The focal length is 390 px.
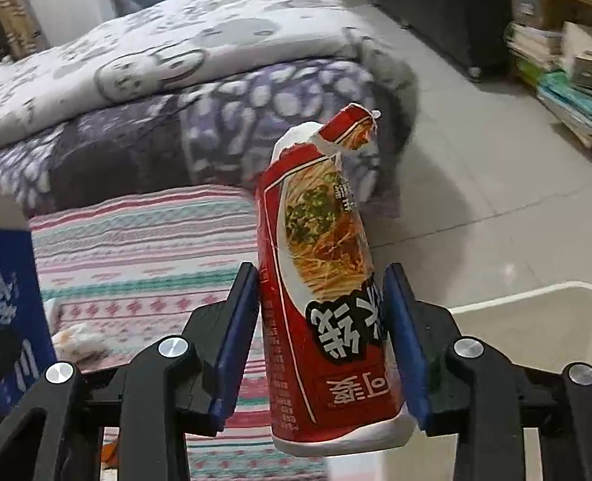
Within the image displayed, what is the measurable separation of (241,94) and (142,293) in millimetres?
304

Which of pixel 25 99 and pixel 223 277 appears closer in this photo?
pixel 223 277

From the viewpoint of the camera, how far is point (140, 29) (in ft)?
3.412

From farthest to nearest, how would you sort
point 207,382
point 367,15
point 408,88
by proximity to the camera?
1. point 367,15
2. point 408,88
3. point 207,382

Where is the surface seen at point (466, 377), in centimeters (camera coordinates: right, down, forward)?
(3.5, 3.0, 7.3)

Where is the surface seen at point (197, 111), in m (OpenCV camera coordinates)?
(-0.144, -0.181, 0.526)

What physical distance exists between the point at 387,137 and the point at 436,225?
10.23 inches

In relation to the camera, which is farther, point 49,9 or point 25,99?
point 49,9

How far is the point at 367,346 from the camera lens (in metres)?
0.101

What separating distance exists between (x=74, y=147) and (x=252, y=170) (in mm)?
306

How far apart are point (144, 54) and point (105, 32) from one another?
1.001 m

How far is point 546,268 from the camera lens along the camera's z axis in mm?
592

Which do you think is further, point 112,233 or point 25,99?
point 25,99

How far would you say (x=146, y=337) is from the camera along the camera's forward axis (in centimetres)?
36.0

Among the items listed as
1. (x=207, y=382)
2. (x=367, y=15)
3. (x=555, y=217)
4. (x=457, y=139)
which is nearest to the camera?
(x=207, y=382)

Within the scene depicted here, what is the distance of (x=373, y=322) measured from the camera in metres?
0.103

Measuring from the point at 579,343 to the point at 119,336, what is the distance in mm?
455

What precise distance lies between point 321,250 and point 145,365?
57mm

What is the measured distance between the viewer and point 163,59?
564 mm

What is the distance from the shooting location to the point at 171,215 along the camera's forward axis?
0.491m

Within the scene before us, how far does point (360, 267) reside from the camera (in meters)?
0.106

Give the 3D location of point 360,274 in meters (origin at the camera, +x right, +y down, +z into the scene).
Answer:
(0.018, 0.010, 0.106)

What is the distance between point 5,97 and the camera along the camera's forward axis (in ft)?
2.292
